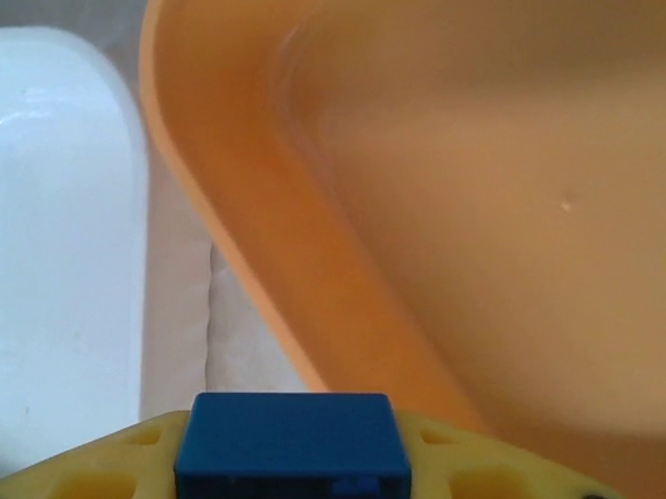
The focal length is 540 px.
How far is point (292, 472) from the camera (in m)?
0.067
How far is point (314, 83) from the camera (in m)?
0.198
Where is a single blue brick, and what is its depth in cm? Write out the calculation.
Position in the image: (291, 464)
Edges: (175, 475), (410, 475)
Span in pixels = 410 − 175 = 235 px
Actual span ≈ 2.9 cm
Depth = focal length × actual span / span in pixels = 540 × 2.9 / 235 = 6.7 cm
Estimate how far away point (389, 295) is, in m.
0.193
